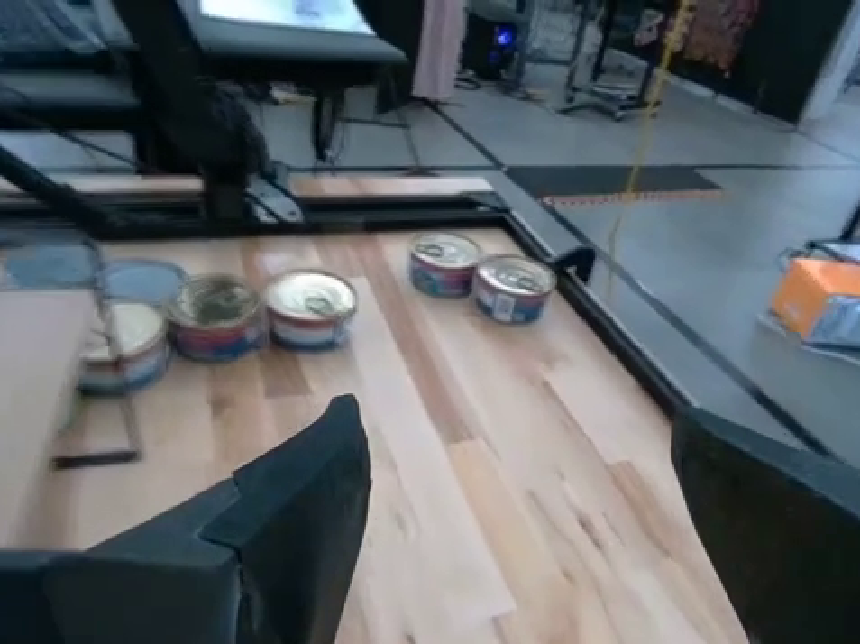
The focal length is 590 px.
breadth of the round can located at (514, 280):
8.6 cm
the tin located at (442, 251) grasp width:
7.6 cm
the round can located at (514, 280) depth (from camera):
64.9 cm
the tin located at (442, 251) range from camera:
68.2 cm
